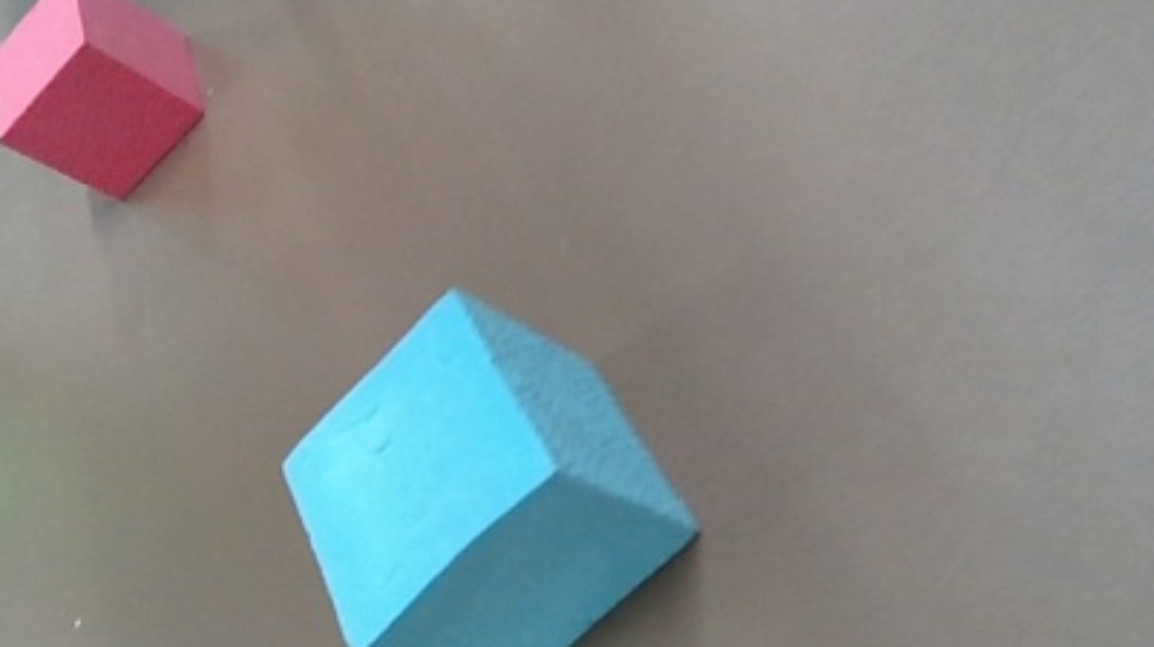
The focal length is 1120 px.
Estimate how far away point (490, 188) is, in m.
0.350
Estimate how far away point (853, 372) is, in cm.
25.6
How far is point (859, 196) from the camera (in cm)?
27.2
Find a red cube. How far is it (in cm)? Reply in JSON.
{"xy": [99, 81], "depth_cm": 44.3}
